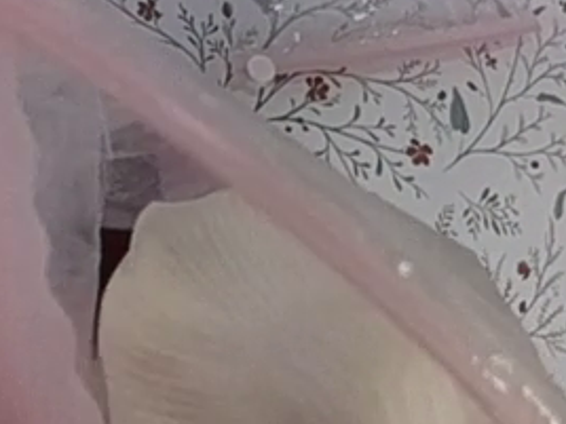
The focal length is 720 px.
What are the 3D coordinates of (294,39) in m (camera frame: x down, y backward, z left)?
(-0.101, -0.412, -0.006)

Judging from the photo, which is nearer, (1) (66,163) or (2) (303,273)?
(2) (303,273)

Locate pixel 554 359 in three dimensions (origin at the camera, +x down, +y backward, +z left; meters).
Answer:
(0.098, -0.438, -0.174)

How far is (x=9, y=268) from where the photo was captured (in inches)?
12.01

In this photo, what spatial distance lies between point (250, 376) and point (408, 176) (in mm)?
320

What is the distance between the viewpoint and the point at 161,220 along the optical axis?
13.1 centimetres

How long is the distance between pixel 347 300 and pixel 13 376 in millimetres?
225

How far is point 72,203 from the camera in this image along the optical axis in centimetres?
32.6

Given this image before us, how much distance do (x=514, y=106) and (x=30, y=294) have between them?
0.347 meters

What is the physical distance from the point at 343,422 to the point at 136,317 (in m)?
0.045

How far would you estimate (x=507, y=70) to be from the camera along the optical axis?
49.3 centimetres

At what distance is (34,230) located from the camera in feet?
1.032

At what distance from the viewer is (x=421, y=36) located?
0.461 m

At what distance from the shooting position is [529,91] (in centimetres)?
49.8

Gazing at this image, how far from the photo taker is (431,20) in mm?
471

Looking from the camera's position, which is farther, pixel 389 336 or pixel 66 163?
pixel 66 163

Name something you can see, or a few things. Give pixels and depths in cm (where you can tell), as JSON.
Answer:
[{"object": "cream-white vegetable", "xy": [279, 378], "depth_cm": 11.5}, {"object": "firmer zipper", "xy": [237, 178]}]
